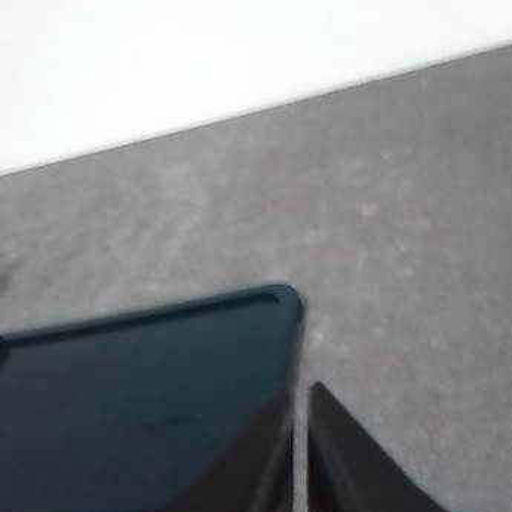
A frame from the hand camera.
Report fingertip-to-dark tray at (92,434) range. Use centimeters. No need to be exact. Use a full sentence. -> The distance from the fingertips to the dark tray at (92,434) is 28cm.
